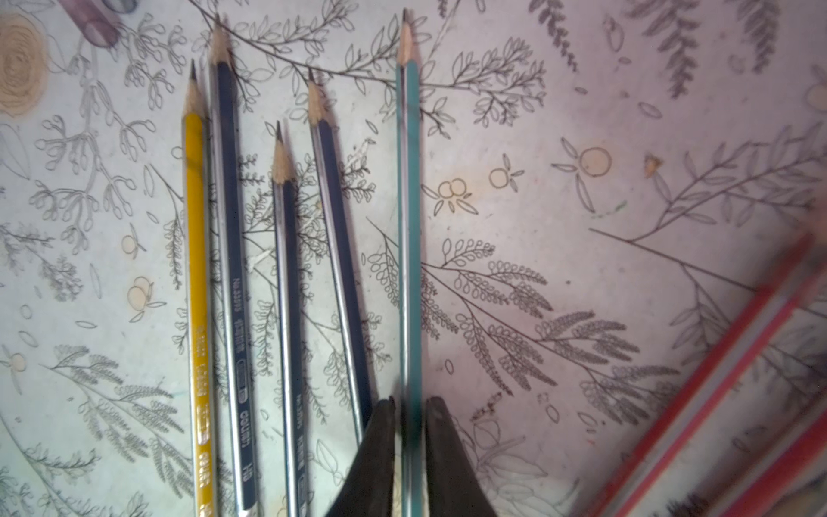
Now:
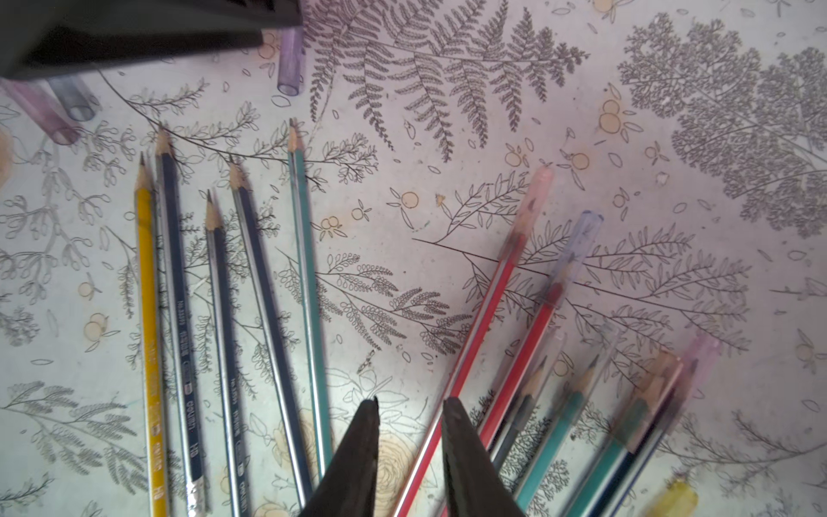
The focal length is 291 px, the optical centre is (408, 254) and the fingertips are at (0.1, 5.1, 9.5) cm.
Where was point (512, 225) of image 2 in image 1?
[797, 226]
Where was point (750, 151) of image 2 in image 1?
out of view
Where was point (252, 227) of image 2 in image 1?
[335, 184]
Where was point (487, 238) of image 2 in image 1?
[735, 243]
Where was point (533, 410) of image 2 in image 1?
out of view
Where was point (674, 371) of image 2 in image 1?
out of view
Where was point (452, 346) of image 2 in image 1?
[633, 413]
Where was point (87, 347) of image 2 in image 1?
[131, 316]
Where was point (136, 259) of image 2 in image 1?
[184, 213]
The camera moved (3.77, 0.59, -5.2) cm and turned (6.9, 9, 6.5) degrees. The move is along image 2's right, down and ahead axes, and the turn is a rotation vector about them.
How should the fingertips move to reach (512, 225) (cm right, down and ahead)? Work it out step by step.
Match in image 1: (797, 226)
Lens distortion: small
Corrected for the turn = (797, 226) rotated by (-6.9, -9, -6.5) degrees = (685, 229)
Shift in x = 685 - 512 = 173 px
Pixels from centre = 685 - 408 = 277 px
Depth = (focal length × move right - pixels from centre × move ahead) / shift = (291 × 3.77 - 277 × (-5.2)) / 173 = (1097.07 - (-1440.4)) / 173 = 2537.47 / 173 = 14.7 cm
Right of the camera = (x - centre x) × depth / focal length = (512 - 408) × 14.7 / 291 = 5.3 cm
Down from the camera = (y - centre y) × depth / focal length = (225 - 254) × 14.7 / 291 = -1.5 cm
From the fingertips = (right, down, depth) - fingertips = (5.3, -1.5, 14.7) - (0.1, 5.1, 9.5) = (5.2, -6.6, 5.2) cm
Is that point where the fingertips would close? no
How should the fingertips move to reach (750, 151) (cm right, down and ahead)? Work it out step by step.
Match in image 1: out of view, so can't triangulate
Depth ≈ 14.8 cm
Right of the camera ≈ 17.5 cm
Down from the camera ≈ -4.9 cm
From the fingertips = (right, down, depth) - fingertips = (17.5, -4.9, 14.8) - (0.1, 5.1, 9.5) = (17.4, -10.0, 5.3) cm
Is that point where the fingertips would close? no
